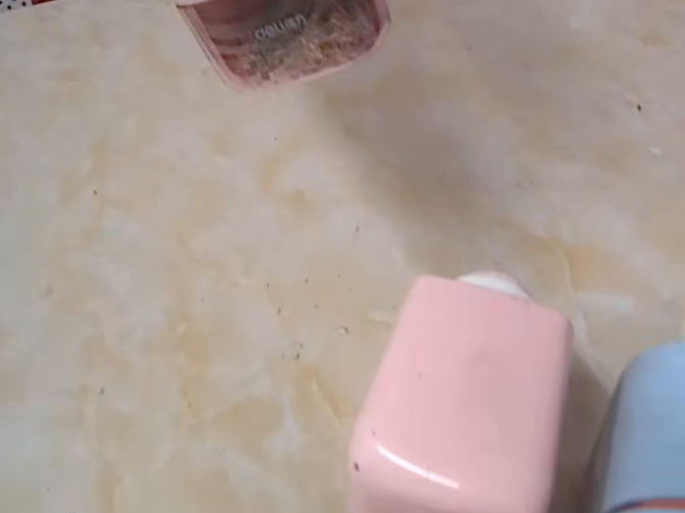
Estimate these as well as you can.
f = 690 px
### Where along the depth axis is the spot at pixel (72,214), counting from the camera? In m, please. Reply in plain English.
Approximately 0.355 meters.

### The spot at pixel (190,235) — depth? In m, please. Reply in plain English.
Close to 0.342 meters.

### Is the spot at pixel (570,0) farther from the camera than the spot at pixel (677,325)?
yep

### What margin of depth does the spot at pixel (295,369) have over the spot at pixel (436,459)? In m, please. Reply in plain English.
Just about 0.116 meters.

